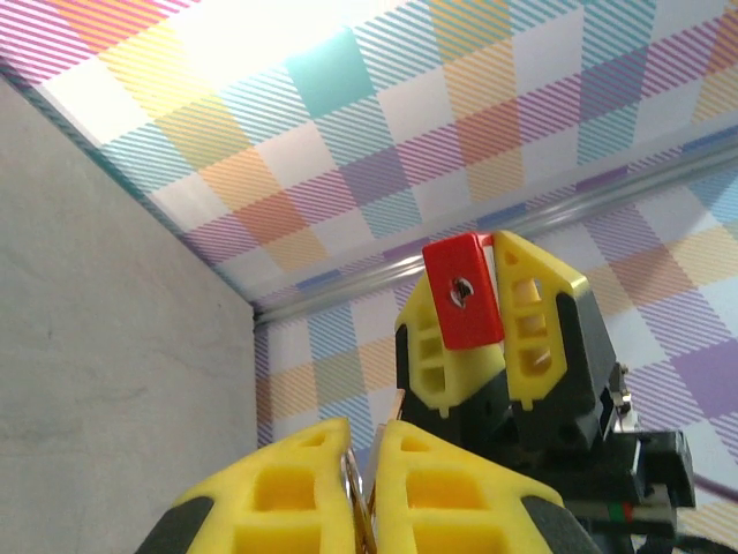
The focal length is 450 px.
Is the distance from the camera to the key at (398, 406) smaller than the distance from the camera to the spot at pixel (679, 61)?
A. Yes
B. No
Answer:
A
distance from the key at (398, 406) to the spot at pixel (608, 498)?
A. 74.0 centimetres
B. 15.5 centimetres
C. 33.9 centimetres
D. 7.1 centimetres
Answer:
D
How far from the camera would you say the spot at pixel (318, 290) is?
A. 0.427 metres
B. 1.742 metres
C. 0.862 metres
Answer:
C
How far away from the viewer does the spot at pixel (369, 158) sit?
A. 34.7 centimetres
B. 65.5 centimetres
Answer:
B
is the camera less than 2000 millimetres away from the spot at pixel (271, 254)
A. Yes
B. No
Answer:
A
